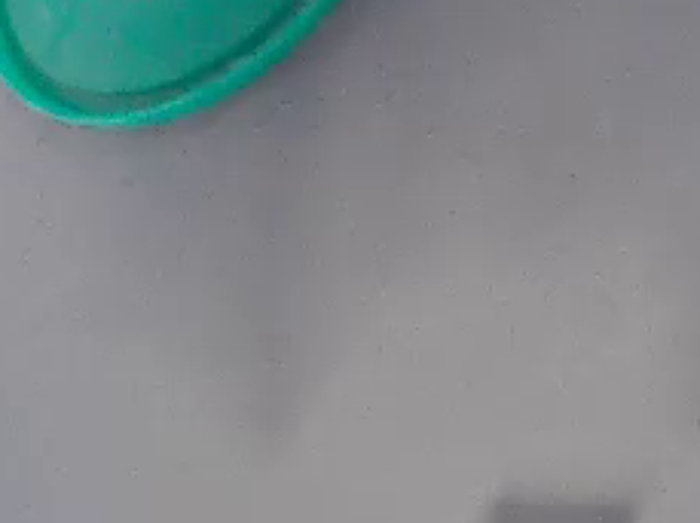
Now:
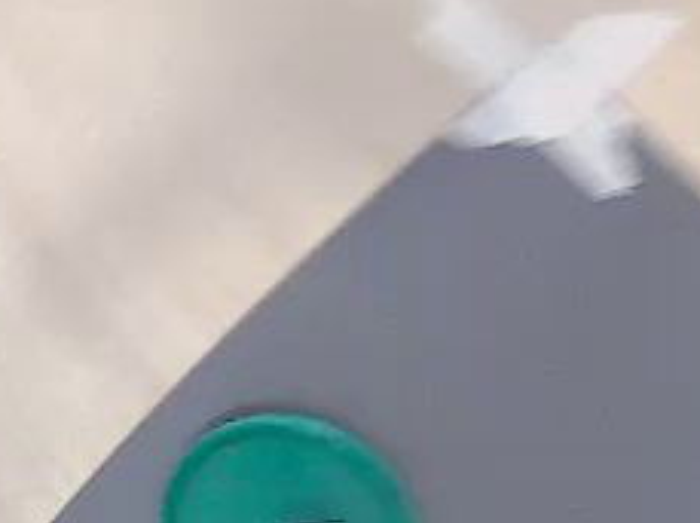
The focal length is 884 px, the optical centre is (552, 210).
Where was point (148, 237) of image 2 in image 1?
out of view
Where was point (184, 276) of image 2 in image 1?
out of view
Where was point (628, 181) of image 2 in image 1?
out of view
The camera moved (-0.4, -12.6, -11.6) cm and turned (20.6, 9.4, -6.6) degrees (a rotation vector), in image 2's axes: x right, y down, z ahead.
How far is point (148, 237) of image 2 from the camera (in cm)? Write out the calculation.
Match in image 1: out of view, so can't triangulate
Depth ≈ 28.0 cm
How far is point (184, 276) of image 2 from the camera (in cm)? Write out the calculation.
Match in image 1: out of view, so can't triangulate
Depth ≈ 27.8 cm
